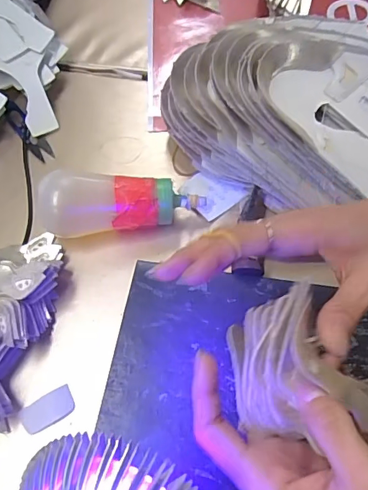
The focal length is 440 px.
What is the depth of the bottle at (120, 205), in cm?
43.9
